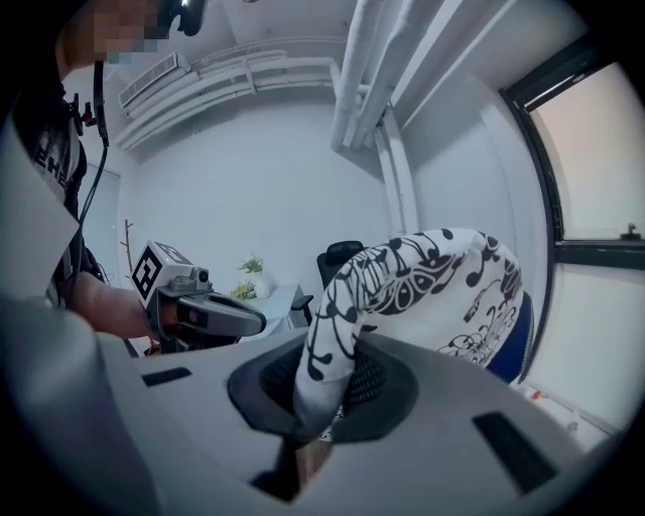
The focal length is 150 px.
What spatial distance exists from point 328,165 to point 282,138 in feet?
1.821

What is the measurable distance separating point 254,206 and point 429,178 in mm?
1446

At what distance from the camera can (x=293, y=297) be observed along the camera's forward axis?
100.8 cm

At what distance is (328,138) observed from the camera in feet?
4.376

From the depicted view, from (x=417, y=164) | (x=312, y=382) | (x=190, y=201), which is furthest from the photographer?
(x=190, y=201)

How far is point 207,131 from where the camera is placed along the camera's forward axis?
1.185 meters

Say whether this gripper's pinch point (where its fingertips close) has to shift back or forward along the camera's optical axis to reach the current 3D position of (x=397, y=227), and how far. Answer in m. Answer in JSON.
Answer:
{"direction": "forward", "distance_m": 0.917}

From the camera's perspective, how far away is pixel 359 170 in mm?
1383

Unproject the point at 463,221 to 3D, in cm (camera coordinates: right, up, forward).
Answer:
(78.2, 19.0, 67.9)

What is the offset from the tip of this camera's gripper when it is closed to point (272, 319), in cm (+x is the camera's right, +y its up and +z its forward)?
(-27.1, -29.2, 63.8)

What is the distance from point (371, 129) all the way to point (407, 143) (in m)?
0.317

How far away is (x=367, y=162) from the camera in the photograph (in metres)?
1.387

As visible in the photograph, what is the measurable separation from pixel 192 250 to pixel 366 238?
1.732 metres

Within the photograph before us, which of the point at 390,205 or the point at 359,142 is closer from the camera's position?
the point at 390,205

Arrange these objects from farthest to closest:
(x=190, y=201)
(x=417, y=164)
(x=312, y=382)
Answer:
(x=190, y=201), (x=417, y=164), (x=312, y=382)

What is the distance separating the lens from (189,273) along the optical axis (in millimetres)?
183

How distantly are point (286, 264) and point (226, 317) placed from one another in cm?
122.8

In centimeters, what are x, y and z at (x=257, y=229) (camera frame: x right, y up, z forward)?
(-61.6, 23.2, 131.0)

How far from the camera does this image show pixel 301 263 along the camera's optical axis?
1.362 meters

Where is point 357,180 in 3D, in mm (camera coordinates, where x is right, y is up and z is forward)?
(313, 722, 1386)

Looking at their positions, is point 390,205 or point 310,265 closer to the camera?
point 390,205

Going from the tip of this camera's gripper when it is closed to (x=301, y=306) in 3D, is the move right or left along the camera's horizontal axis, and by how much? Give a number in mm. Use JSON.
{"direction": "left", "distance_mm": 131}

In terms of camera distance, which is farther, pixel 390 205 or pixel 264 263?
pixel 264 263

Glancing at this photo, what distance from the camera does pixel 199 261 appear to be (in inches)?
49.54

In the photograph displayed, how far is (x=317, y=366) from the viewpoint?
61 millimetres

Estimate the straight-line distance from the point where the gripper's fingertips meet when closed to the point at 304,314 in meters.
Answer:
0.950

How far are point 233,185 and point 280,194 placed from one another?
1.605ft
